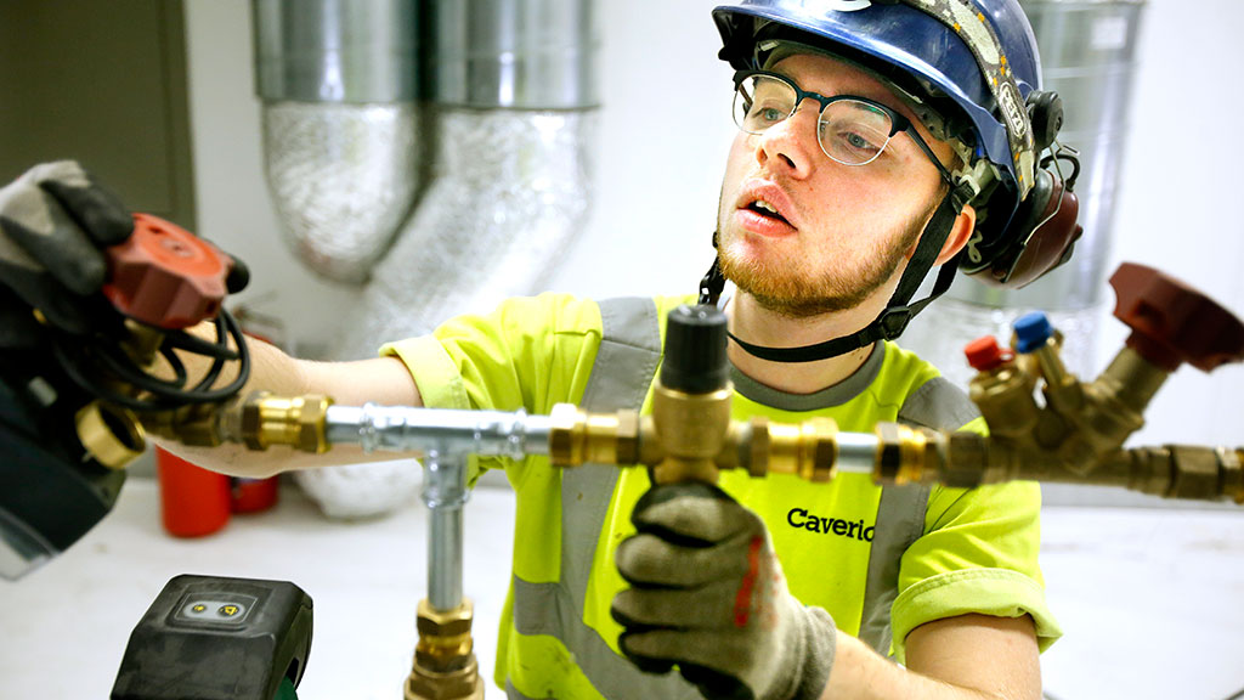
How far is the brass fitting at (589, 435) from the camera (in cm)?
74.5
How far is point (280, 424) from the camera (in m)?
0.756
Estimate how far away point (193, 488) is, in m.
2.391
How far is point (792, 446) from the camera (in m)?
0.739
